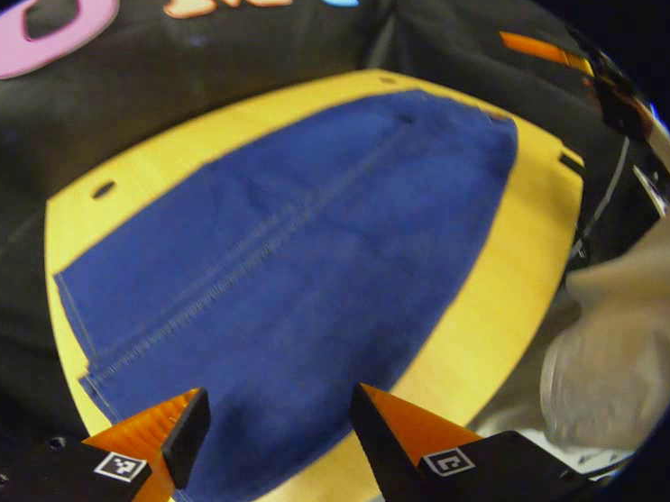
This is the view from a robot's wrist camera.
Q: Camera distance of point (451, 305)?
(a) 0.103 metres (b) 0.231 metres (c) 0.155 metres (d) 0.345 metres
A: (b) 0.231 metres
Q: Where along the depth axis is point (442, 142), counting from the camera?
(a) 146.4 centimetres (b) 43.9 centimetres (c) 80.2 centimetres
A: (b) 43.9 centimetres
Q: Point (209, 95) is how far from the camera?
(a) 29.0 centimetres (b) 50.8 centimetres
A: (b) 50.8 centimetres
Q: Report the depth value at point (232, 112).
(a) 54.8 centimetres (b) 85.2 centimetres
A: (a) 54.8 centimetres
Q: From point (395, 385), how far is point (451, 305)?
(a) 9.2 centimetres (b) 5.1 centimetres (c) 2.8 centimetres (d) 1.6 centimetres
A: (a) 9.2 centimetres
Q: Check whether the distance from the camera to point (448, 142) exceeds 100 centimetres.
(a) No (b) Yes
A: (a) No
